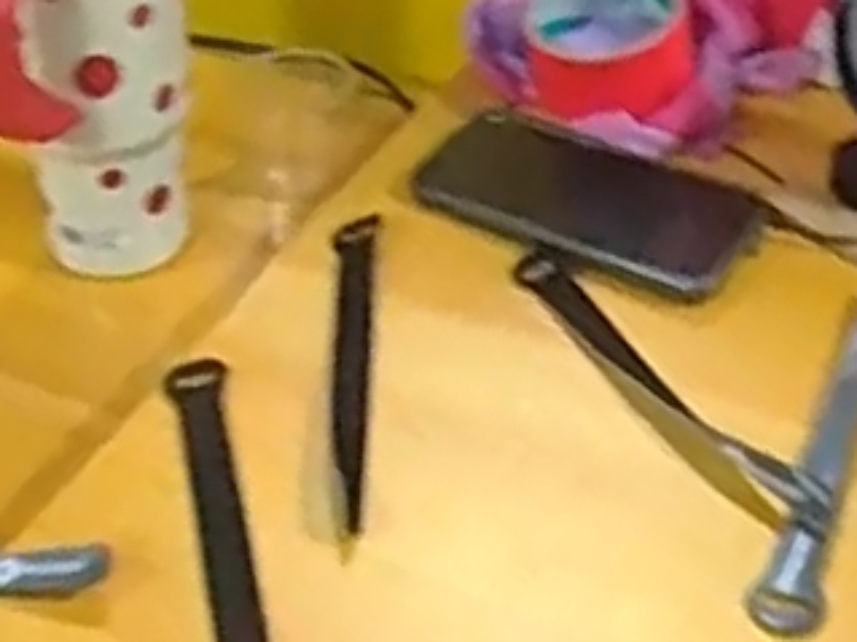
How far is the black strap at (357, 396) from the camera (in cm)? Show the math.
Opposite edges: (361, 216), (343, 532)
Real span: about 13.5 cm
Span in the image = sqrt((361 - 343)^2 + (532 - 216)^2) = 317 px
Focal length: about 1570 px
Depth = focal length * real span / span in the image = 1570 * 13.5 / 317 = 66.9 cm
